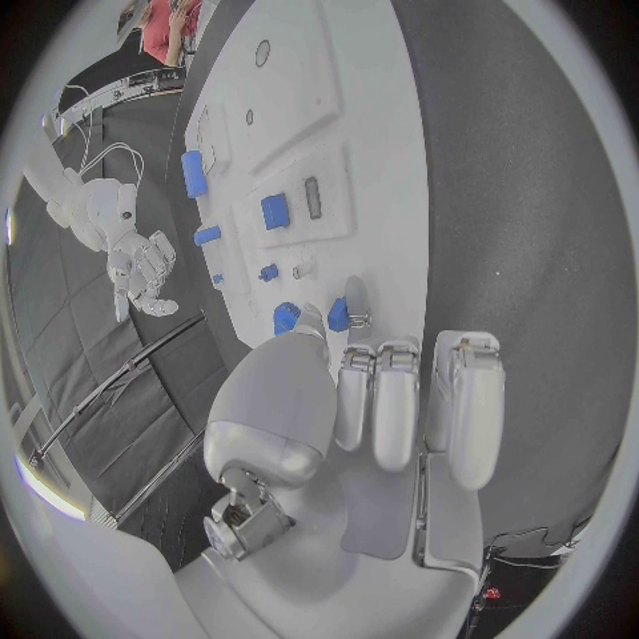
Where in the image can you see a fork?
I can't tell, because I don't see any fork.
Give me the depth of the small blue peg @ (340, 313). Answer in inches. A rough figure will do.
around 5 inches
